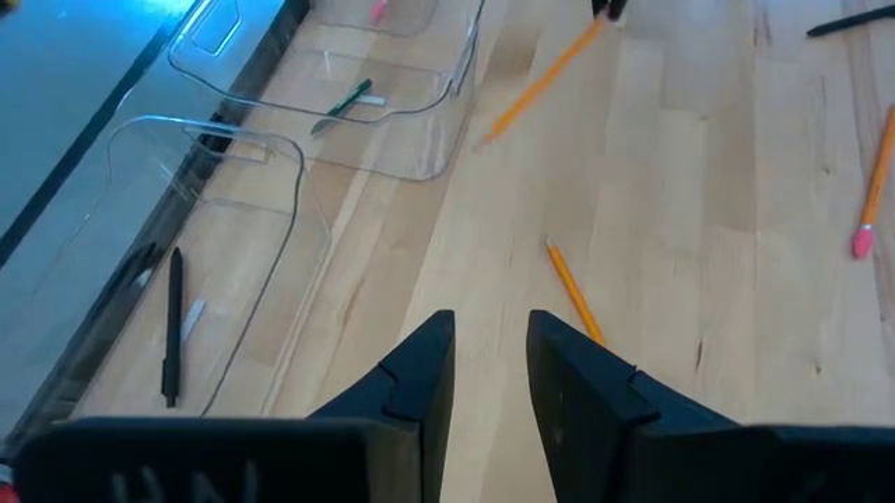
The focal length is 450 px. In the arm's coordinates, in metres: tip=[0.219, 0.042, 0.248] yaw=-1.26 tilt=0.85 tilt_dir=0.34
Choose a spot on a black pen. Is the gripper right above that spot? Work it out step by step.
Black pen: pixel (175, 270)
Spot straight below the gripper: (478, 447)
Error right in the picture ~ -0.270 m
Error up in the picture ~ 0.150 m
Picture right, in the arm's axes = (cos(yaw), sin(yaw)) = (cos(-1.26), sin(-1.26)) = (0.306, -0.952)
Picture up, in the arm's axes = (-sin(yaw), cos(yaw)) = (0.952, 0.306)
Move = error right * picture right + error up * picture up = -0.270 * (0.306, -0.952) + 0.150 * (0.952, 0.306) = (0.060, 0.303) m
Goal = tip + move = (0.219, 0.042) + (0.060, 0.303) = (0.279, 0.345) m
Distance to move = sqrt(0.060**2 + 0.303**2) = 0.309 m
Lined up (within 0.02 m)? 0.309 >= 0.02, so no
